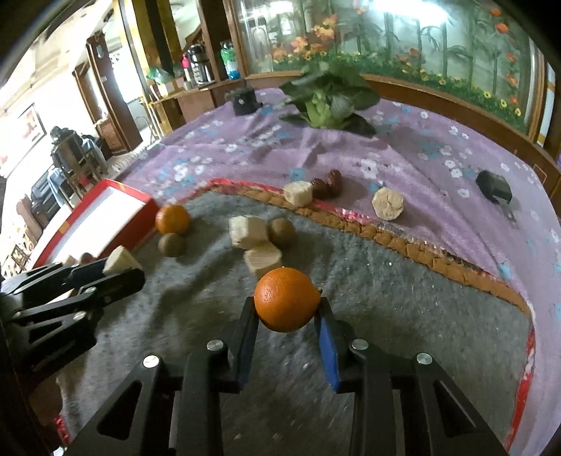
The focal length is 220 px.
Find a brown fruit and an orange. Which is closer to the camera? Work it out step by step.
Brown fruit: at (281, 232), depth ≈ 15.8 cm
Orange: at (285, 296), depth ≈ 10.0 cm
Depths: 10.0 < 15.8
Answer: orange
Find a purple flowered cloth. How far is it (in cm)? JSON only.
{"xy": [421, 154], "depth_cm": 24.6}
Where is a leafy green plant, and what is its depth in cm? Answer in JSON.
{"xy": [328, 92], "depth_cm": 24.9}
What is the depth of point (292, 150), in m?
0.273
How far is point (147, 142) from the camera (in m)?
2.637
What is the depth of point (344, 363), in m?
0.070
